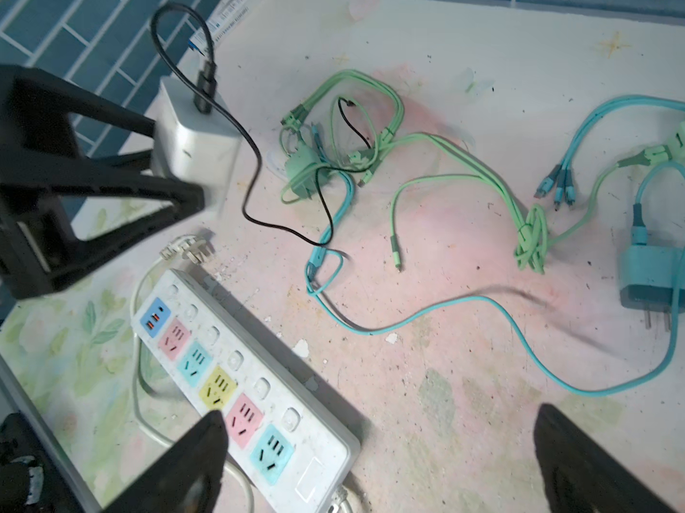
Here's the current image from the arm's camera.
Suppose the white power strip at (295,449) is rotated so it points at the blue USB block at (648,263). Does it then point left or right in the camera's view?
right
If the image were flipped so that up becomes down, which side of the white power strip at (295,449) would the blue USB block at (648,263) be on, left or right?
right
